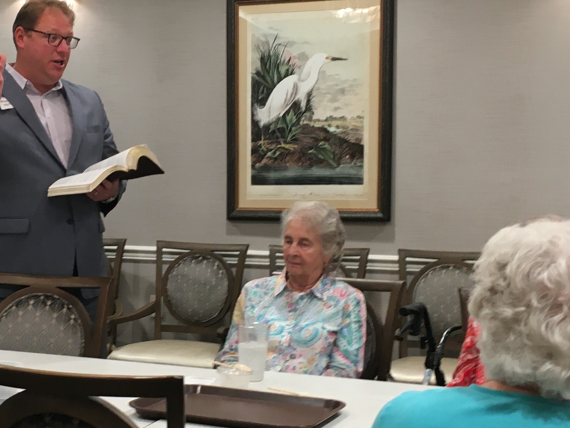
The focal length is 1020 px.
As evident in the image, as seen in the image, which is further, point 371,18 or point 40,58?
point 371,18

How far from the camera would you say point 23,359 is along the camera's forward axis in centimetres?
275

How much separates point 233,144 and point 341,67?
65 centimetres

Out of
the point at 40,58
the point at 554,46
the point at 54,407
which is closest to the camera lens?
the point at 54,407

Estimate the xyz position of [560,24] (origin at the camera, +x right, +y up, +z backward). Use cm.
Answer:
(124, 86, -490)

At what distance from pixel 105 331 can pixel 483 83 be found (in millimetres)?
2627

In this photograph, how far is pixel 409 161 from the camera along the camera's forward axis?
16.6 ft

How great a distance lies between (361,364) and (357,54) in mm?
2355

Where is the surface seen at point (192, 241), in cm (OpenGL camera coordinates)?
(-48, -14, -528)

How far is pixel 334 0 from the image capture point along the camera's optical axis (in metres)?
5.06

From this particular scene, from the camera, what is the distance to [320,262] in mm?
3135

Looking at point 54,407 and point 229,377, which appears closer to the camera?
point 54,407

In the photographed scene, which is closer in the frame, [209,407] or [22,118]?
[209,407]

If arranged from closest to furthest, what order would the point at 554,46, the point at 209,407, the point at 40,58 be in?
1. the point at 209,407
2. the point at 40,58
3. the point at 554,46

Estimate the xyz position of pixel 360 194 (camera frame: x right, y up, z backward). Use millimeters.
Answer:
(357, 93, -5076)

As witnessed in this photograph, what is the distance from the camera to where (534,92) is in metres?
4.94

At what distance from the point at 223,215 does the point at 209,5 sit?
1068 mm

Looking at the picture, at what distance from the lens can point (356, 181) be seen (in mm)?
5080

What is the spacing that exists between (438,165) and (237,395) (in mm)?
2934

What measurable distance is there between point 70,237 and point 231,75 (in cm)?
191

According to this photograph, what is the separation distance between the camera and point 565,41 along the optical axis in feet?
16.1

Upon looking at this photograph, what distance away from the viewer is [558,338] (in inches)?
58.0

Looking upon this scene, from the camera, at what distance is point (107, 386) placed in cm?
151
